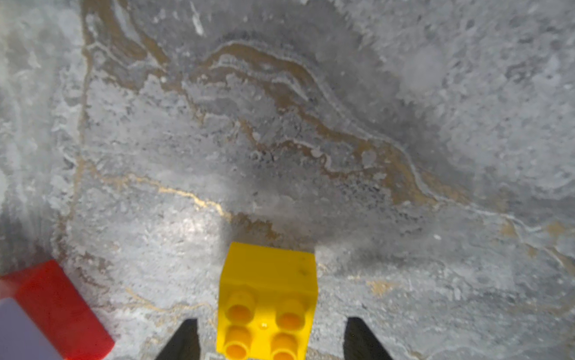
The surface at (366, 271) sits 11.4 centimeters from the camera.
The real-world distance between the surface at (123, 301) and the surface at (151, 141) is approximately 7.1 centimeters.
Of the surface at (151, 141) and the surface at (123, 301), the more remote from the camera is the surface at (123, 301).
